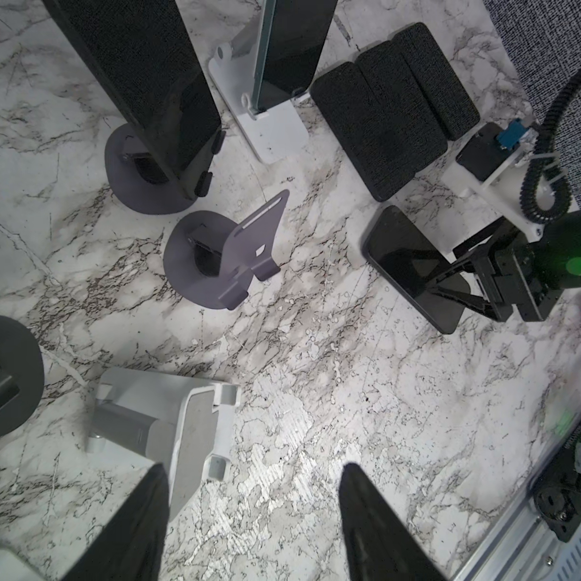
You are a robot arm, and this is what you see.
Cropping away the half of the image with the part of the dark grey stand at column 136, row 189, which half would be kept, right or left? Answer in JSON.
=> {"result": "right"}
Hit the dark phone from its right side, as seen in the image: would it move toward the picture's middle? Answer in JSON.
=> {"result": "no"}
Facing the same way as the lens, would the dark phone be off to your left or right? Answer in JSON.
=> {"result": "left"}
